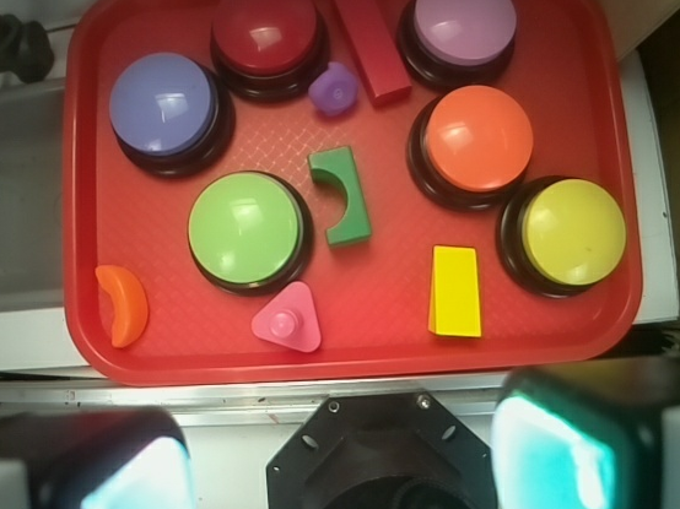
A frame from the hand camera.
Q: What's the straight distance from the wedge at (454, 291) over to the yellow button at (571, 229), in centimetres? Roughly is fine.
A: 8 centimetres
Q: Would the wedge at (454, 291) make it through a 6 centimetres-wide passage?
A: yes
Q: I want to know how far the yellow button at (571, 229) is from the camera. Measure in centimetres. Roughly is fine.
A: 26 centimetres
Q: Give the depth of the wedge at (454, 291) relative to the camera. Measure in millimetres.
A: 273 millimetres
